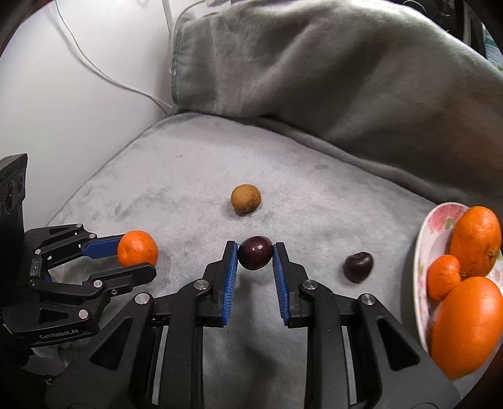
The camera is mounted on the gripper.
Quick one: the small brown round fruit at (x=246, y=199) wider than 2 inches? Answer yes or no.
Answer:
No
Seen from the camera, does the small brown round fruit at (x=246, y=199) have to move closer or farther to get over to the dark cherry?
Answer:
Closer
